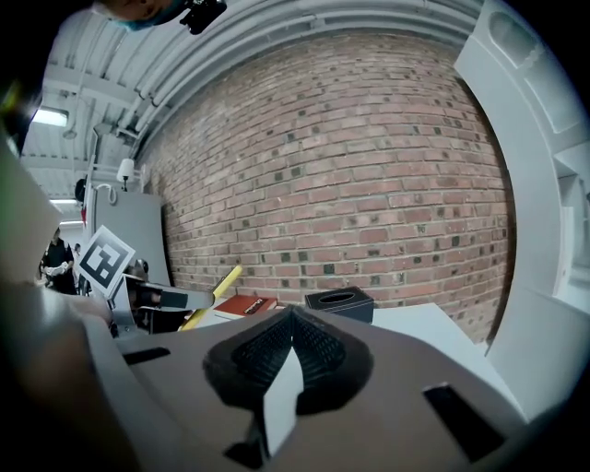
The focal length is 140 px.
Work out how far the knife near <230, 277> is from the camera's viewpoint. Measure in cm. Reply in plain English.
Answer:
The estimated depth of the knife near <230, 277> from the camera is 21.3 centimeters.
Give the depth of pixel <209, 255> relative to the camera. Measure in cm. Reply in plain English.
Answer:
From the viewpoint of this photo, pixel <209, 255> is 72.0 centimeters away.
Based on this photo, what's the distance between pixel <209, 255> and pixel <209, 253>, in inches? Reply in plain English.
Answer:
The vector from pixel <209, 255> to pixel <209, 253> has a length of 0.7 inches.
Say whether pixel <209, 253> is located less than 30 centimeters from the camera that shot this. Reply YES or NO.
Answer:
NO
